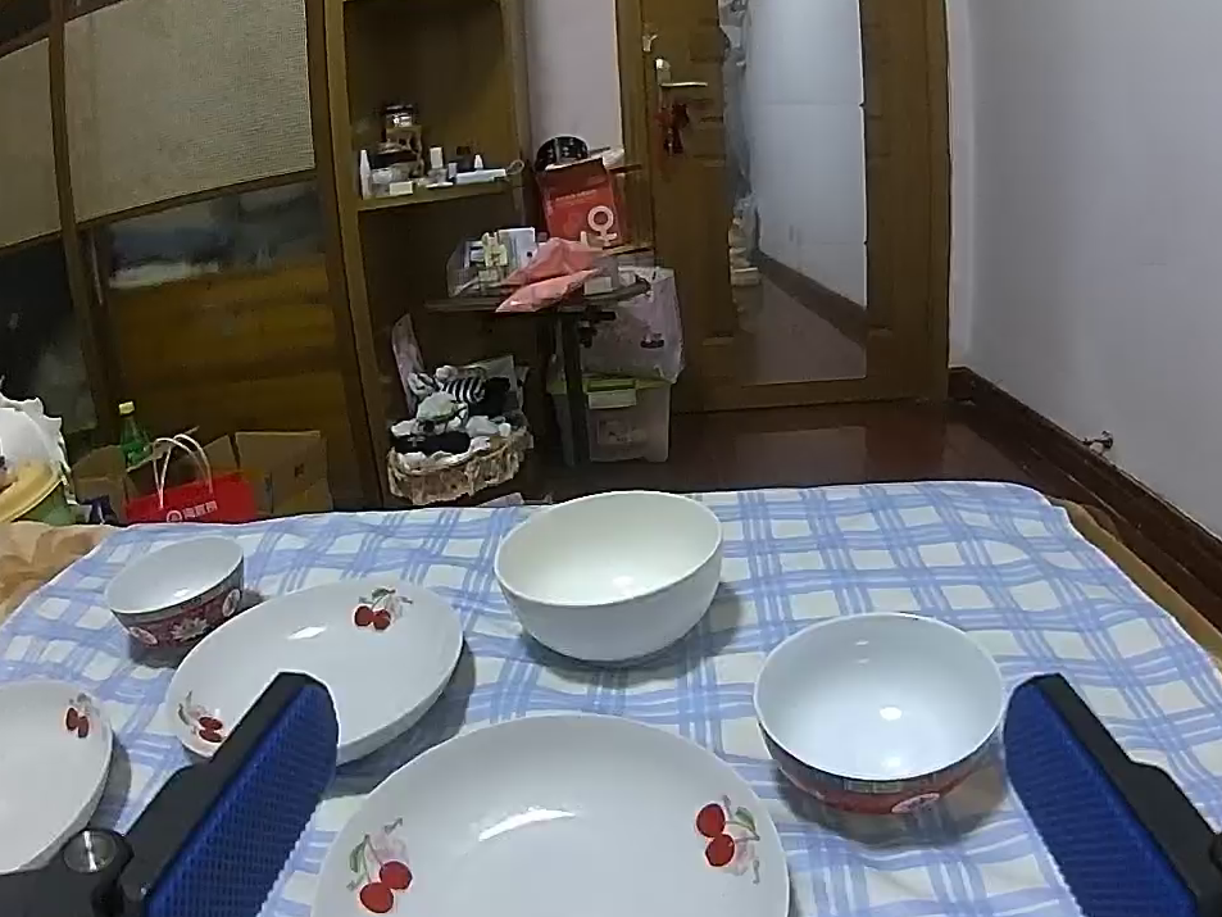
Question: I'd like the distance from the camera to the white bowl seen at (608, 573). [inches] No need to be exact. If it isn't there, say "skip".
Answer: ~20 in

